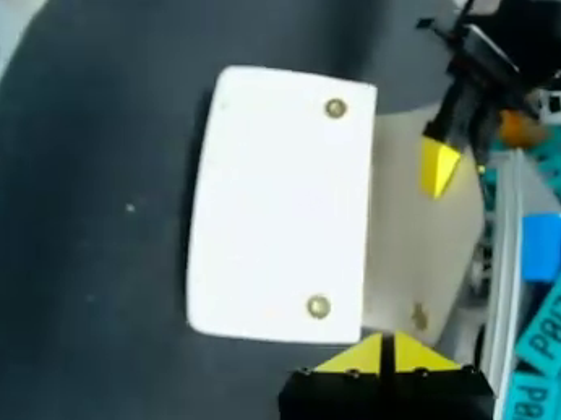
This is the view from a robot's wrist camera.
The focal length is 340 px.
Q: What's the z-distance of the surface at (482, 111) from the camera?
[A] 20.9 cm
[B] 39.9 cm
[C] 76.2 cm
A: A
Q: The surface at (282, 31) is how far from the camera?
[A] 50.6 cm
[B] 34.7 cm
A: B
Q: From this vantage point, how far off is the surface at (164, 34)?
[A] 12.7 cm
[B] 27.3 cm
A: B
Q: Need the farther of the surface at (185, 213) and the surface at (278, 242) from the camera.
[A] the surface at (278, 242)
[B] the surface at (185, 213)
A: B
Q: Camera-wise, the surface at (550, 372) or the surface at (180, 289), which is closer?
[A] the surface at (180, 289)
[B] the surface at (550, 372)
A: A
